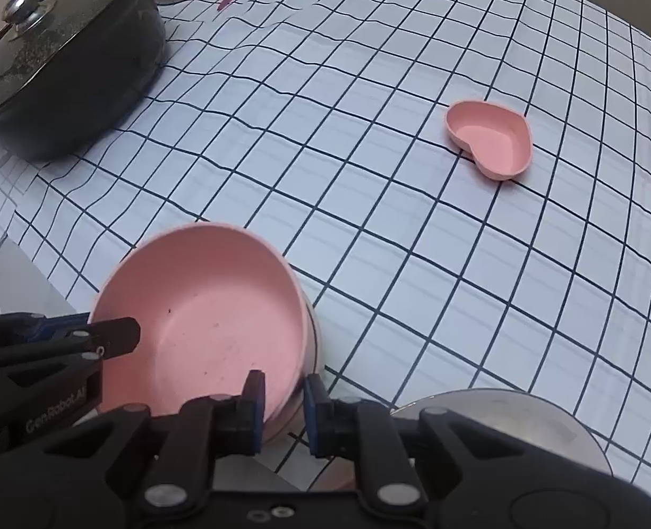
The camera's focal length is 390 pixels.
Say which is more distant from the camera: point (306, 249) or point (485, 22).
point (485, 22)
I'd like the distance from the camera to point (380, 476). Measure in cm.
6.2
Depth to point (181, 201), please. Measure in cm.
30.9
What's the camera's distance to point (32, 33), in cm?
27.0
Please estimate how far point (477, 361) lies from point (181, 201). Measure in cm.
25.6
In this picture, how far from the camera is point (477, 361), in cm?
23.6
